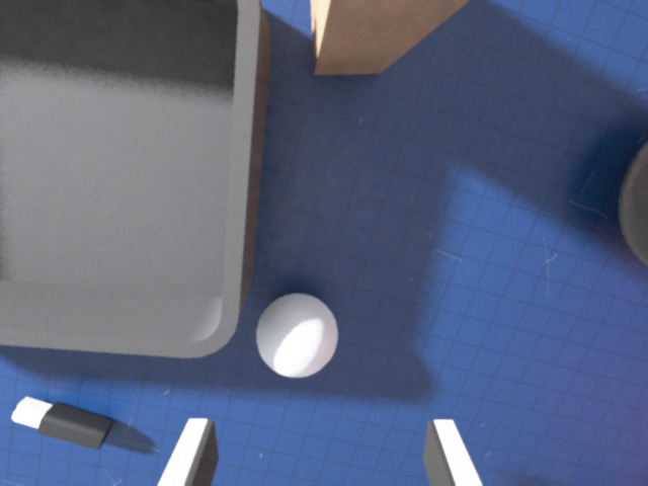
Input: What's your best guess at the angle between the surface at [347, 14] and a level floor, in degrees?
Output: 90°
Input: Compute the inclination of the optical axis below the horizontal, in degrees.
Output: 74°
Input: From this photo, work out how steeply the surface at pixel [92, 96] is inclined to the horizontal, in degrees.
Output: 0°
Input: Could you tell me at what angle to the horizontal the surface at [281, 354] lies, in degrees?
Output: 20°
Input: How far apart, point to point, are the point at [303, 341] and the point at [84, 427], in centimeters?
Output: 14.6 centimeters
